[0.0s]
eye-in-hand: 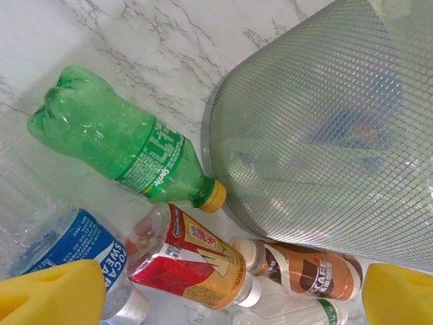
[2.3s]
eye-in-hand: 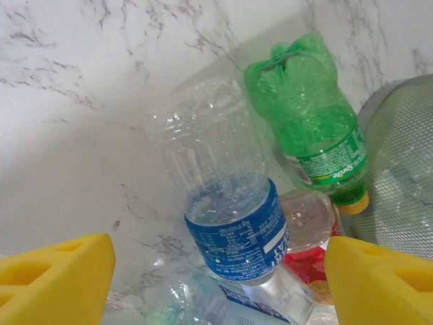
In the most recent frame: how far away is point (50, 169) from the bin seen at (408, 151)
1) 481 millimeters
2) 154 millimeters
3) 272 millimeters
3) 272 millimeters
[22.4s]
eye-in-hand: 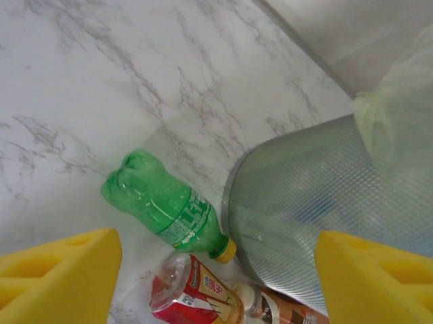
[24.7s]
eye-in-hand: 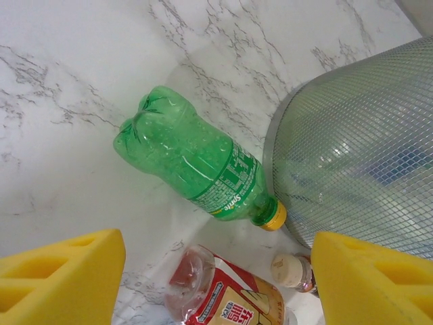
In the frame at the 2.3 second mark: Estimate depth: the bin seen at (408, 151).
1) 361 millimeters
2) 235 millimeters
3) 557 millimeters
2) 235 millimeters
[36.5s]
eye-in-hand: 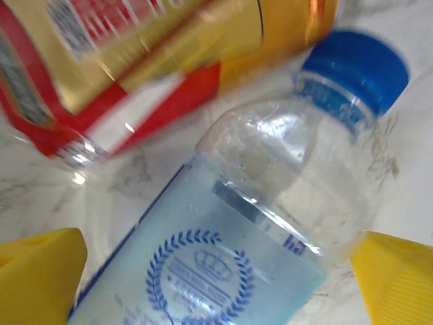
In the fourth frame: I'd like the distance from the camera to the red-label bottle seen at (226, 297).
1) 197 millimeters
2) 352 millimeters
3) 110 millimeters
1) 197 millimeters
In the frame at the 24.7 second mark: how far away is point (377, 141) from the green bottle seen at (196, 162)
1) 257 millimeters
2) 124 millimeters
2) 124 millimeters
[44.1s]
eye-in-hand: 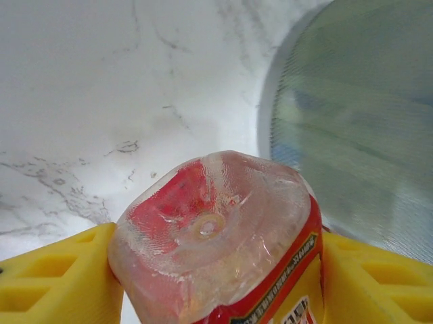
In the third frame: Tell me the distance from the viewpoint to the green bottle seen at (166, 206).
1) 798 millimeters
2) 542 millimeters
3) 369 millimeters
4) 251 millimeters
4) 251 millimeters
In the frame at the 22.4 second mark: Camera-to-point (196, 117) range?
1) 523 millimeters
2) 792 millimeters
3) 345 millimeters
3) 345 millimeters
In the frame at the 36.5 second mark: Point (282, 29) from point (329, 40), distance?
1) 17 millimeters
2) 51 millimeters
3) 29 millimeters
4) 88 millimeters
3) 29 millimeters
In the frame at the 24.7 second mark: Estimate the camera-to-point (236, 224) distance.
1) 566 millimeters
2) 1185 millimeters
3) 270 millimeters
3) 270 millimeters
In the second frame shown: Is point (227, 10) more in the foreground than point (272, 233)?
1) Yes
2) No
2) No
